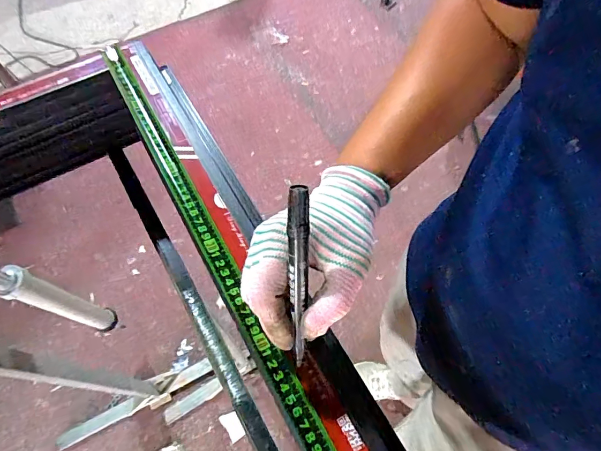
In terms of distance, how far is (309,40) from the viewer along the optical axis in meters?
2.121

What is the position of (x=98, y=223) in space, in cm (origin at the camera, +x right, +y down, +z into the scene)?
(-80.5, -1.0, 161.6)

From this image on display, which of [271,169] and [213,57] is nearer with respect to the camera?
[271,169]

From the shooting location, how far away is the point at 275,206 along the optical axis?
65.77 inches

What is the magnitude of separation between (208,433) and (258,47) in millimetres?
1784

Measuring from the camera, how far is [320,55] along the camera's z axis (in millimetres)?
2080

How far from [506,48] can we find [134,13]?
2568 millimetres

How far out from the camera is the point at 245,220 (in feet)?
1.280

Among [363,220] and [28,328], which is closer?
[363,220]

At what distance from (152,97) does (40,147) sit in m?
0.202

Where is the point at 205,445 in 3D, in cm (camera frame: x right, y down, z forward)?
(-28.9, 67.4, 124.0)

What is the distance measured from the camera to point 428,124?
1.188 ft

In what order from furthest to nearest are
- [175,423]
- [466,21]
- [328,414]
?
1. [175,423]
2. [466,21]
3. [328,414]

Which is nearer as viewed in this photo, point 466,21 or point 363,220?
point 363,220

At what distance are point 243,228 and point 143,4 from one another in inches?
101.77

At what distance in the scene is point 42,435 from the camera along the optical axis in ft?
4.186

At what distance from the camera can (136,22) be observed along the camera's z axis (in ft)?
7.746

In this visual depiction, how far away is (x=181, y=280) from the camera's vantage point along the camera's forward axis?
0.532m

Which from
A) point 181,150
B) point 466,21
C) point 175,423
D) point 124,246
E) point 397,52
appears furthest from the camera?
point 397,52

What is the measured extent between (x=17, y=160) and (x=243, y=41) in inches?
70.83

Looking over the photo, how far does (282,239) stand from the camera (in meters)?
0.282

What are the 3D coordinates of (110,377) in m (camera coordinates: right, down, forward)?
(-0.623, 0.496, 1.326)

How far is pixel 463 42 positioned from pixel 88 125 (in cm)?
47.5
